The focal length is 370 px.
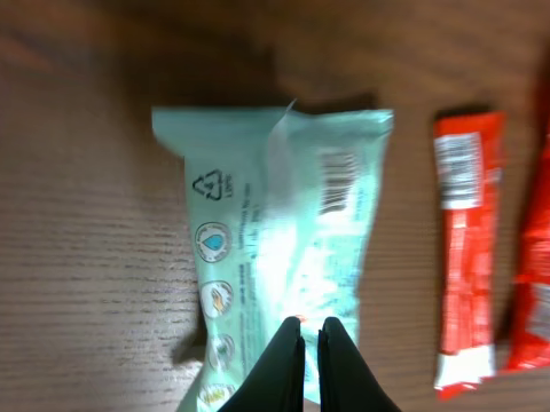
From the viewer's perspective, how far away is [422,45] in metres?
0.149

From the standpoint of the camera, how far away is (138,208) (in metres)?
0.144

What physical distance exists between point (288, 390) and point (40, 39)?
0.128m

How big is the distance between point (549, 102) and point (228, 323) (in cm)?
18.0

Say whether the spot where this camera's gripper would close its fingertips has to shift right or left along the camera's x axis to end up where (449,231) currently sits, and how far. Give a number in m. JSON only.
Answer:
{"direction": "right", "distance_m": 0.073}

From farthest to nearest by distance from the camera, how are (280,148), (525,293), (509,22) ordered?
(525,293) > (509,22) > (280,148)

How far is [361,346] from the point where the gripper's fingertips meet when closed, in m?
0.102

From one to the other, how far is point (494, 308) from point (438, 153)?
9.9 cm

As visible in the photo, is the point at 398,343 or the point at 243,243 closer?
the point at 243,243

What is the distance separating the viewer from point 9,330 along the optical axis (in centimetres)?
14.6

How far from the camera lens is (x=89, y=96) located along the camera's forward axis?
0.130 metres

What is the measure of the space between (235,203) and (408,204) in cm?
8.4

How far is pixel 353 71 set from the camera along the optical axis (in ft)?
0.479

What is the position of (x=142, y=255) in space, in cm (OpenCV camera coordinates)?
(-5.1, 1.9, 14.9)

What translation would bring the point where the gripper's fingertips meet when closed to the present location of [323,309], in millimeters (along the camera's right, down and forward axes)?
(12, 7, 49)

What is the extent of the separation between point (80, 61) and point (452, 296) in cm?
18.5

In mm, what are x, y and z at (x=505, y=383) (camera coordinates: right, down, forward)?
(143, 111, 217)

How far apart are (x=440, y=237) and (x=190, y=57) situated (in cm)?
13.6

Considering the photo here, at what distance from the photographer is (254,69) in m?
0.139

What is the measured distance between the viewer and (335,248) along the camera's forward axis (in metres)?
0.138

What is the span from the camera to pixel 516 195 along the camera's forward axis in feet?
0.587

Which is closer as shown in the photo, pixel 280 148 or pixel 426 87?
pixel 280 148

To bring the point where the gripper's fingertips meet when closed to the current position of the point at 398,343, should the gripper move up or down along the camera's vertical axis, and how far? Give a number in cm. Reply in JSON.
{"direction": "down", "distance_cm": 3.8}

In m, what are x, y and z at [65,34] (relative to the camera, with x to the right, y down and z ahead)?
(-0.067, -0.055, 0.124)

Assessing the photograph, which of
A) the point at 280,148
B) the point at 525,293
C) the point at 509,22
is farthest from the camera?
the point at 525,293

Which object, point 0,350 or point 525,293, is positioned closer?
point 0,350

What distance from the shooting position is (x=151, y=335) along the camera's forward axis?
0.158 metres
